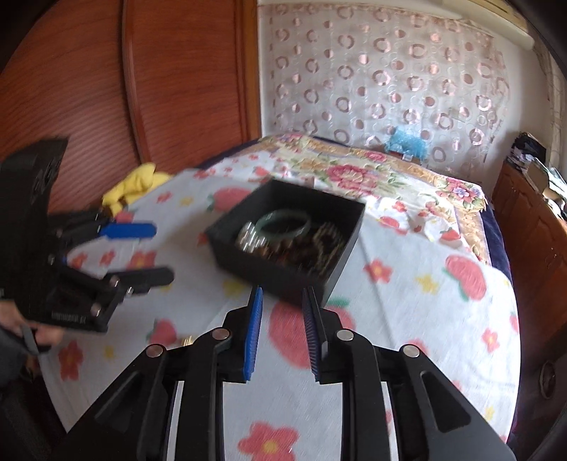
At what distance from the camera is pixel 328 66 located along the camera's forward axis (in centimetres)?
147.1

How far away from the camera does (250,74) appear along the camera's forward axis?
168.7 cm

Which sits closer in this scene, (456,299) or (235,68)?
(456,299)

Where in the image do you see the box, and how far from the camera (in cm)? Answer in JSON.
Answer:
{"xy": [269, 279], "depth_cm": 19.4}

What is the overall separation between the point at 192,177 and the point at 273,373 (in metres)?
0.409

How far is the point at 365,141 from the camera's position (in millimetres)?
1790

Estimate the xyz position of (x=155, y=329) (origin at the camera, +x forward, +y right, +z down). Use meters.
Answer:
(0.180, -0.129, 0.092)

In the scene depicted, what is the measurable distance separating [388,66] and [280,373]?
6.841 feet

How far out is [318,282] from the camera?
15.9 centimetres

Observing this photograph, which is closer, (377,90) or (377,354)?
(377,354)

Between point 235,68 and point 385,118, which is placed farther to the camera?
point 385,118

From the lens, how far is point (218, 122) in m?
1.060

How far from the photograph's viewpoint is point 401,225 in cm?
71.2

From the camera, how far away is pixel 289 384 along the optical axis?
0.485ft

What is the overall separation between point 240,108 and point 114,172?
0.834 m

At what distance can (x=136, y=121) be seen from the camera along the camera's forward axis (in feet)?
2.109

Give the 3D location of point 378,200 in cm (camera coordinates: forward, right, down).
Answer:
(82.6, 39.2, -16.0)

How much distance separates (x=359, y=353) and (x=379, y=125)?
2072 mm
